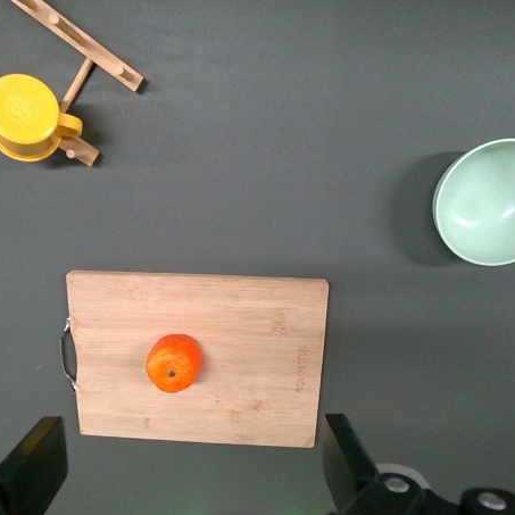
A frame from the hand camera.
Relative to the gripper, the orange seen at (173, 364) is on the left.
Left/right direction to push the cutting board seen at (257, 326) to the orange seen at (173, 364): left.
